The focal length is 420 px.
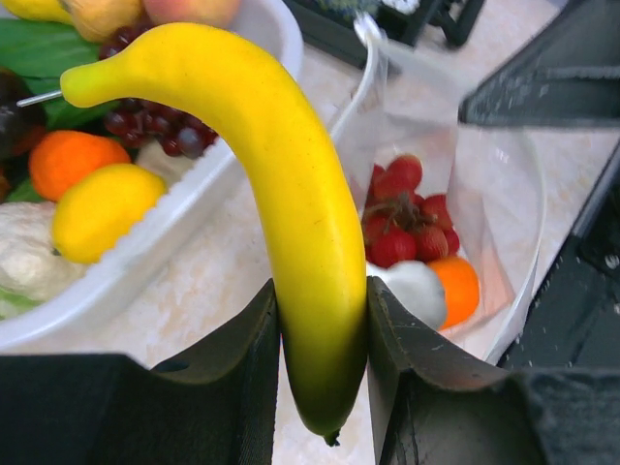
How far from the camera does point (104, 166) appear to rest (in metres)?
0.328

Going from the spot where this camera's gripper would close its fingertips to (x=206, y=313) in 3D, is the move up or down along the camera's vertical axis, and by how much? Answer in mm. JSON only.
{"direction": "down", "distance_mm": 56}

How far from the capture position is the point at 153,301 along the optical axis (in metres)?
0.392

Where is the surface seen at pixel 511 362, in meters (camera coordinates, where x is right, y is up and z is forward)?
(0.201, -0.130, 0.409)

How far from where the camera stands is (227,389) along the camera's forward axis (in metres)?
0.060

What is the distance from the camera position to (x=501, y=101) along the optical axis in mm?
188

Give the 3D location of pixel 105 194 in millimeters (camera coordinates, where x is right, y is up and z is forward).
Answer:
(-137, 26, 285)

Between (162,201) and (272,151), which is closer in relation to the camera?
(272,151)

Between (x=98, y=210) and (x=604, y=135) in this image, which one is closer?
(x=98, y=210)

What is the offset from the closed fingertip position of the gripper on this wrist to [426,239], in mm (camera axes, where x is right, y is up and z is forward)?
(97, 13, 216)

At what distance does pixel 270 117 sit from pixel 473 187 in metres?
0.394

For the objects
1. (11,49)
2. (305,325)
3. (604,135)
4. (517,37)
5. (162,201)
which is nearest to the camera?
(305,325)

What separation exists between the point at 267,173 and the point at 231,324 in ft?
0.163

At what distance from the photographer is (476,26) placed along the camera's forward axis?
564mm

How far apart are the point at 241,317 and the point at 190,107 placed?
83 mm

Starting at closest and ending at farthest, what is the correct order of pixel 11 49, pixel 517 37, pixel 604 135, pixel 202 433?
1. pixel 202 433
2. pixel 11 49
3. pixel 604 135
4. pixel 517 37

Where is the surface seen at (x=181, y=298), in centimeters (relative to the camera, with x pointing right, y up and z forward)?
(-11.9, -6.2, 39.5)

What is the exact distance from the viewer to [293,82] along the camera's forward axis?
0.461 feet

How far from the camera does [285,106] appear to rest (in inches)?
5.28

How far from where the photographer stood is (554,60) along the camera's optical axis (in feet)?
0.594

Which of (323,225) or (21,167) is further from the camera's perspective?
(21,167)

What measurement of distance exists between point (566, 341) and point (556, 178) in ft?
0.640

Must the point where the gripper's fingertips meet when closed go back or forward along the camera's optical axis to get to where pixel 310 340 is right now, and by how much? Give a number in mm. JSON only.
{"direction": "back", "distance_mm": 25}

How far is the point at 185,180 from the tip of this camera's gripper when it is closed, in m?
0.162

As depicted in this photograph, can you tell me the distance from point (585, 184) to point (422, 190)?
222 mm

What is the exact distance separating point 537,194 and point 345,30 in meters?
0.292

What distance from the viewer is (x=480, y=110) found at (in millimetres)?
189
